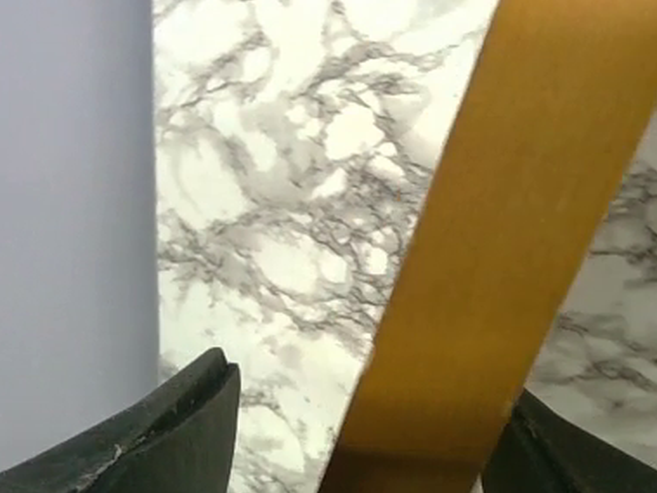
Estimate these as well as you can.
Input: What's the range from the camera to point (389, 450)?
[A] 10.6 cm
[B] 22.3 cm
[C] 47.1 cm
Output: A
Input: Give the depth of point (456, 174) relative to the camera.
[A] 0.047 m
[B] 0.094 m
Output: B
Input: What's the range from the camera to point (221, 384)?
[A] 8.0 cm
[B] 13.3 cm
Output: B
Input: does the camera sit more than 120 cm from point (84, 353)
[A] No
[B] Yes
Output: A
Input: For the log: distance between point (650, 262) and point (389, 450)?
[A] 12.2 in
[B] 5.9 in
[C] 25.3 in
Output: A
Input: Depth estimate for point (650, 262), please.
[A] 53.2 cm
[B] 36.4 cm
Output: B
